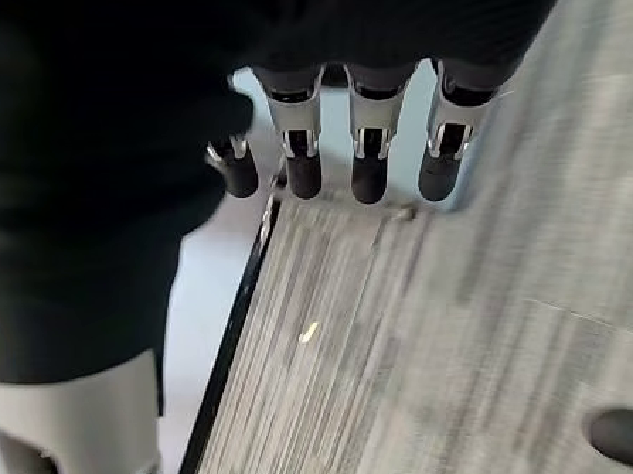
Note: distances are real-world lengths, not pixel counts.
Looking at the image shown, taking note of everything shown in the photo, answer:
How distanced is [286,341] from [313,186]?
91.7cm

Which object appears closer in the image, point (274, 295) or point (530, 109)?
point (530, 109)

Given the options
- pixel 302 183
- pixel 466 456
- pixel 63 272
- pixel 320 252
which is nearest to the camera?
pixel 63 272

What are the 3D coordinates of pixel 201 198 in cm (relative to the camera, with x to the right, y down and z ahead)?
(-1.9, -0.6, 7.6)

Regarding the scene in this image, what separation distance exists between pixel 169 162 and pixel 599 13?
0.787 m

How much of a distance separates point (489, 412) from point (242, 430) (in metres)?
0.725

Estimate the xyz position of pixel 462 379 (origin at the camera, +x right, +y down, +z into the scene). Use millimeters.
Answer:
(233, 227, 681)

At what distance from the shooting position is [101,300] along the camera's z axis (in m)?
0.065

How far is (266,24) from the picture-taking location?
0.069 meters

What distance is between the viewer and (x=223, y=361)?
1.134 meters

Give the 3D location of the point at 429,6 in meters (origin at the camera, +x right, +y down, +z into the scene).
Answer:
(0.018, -0.036, 0.077)

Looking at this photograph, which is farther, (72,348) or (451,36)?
(451,36)

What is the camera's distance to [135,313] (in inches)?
2.74

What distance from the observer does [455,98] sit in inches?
5.20

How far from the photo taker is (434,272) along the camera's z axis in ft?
2.533

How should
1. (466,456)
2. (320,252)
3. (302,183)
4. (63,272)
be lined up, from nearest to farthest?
(63,272) < (302,183) < (466,456) < (320,252)

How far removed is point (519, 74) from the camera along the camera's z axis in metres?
0.738

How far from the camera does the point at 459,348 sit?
699 millimetres

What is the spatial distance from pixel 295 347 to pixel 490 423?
51.4 centimetres

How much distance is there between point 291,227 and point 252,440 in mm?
556

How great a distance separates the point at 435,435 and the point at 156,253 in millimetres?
737

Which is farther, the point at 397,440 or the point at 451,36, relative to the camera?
the point at 397,440

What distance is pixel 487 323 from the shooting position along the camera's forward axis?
26.46 inches
